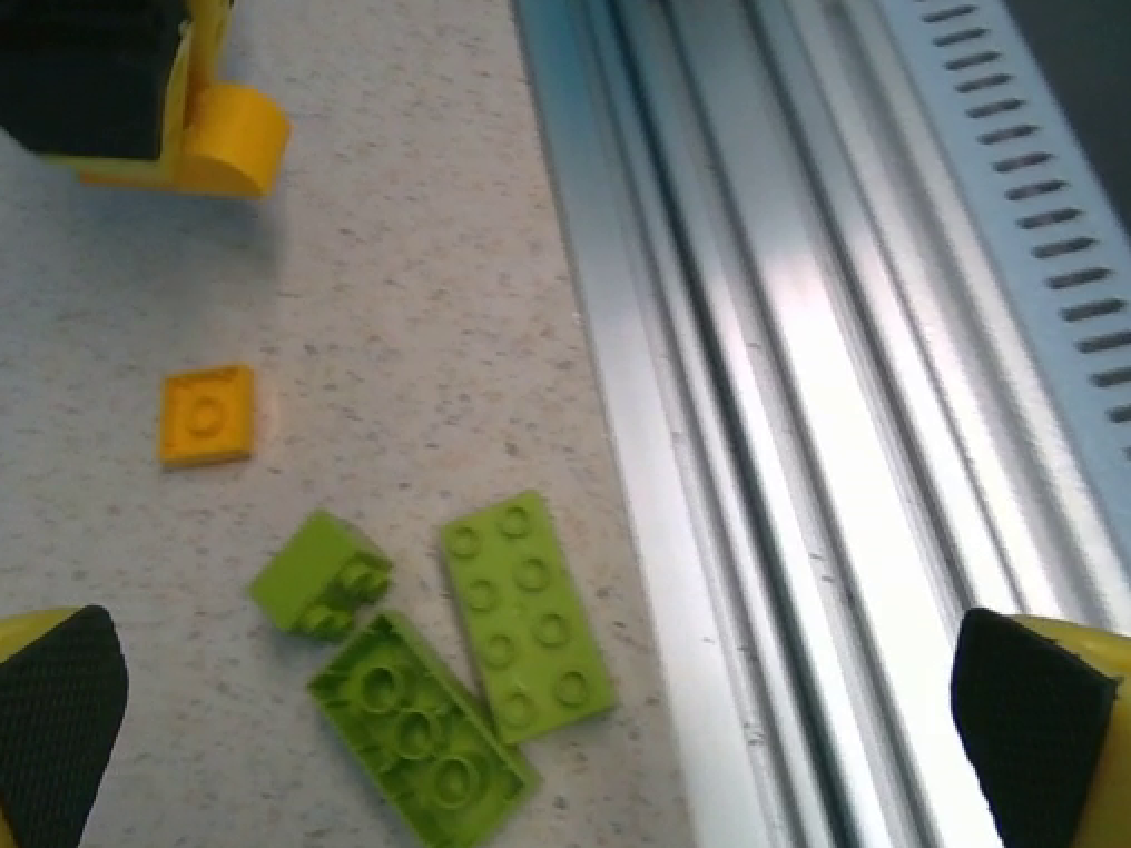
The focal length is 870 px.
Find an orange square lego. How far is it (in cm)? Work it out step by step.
Position in the image: (205, 415)
Edge pixels: (207, 370), (207, 464)
Size in the image = 464 − 370 = 94 px
Real size ≈ 3.4 cm
Depth = focal length × real size ÷ size in the image = 870 × 3.4 ÷ 94 = 31.5 cm
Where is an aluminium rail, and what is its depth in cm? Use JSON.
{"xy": [793, 319], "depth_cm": 27.9}
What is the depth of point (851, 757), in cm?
23.1
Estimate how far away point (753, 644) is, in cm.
24.7
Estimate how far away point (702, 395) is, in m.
0.28
